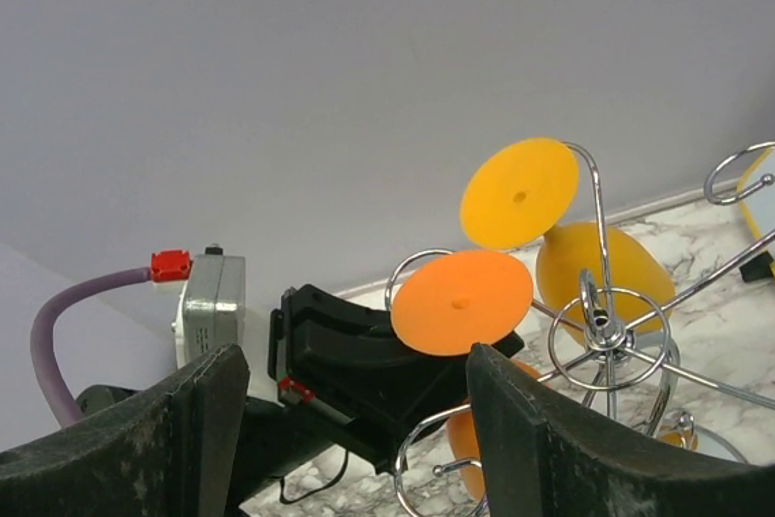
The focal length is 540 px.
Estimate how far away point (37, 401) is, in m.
0.759
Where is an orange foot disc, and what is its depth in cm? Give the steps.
Position in the image: (468, 298)
Edge pixels: (393, 327), (530, 277)
Size in the image = sqrt((530 - 393)^2 + (327 - 277)^2) = 146 px
Real size ≈ 7.4 cm
Depth = focal length * real size / size in the image = 540 * 7.4 / 146 = 27.4 cm
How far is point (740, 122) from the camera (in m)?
0.570
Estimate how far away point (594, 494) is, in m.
0.062
